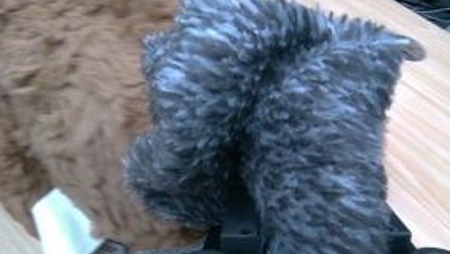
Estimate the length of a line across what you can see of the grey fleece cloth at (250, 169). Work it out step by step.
True size ~ 6.6 cm
Edges: (127, 158), (386, 183)
Size in pixels = sqrt((386 - 127)**2 + (183 - 158)**2) = 260 px
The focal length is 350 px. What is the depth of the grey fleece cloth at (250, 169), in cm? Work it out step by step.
Depth = focal length * true size / size in pixels = 350 * 6.6 / 260 = 8.9 cm
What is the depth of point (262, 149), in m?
0.08
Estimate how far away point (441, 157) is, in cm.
30.9
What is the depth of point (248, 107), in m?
0.08
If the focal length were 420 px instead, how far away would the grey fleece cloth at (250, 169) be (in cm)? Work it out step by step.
Depth = focal length * true size / size in pixels = 420 * 6.6 / 260 = 10.7 cm
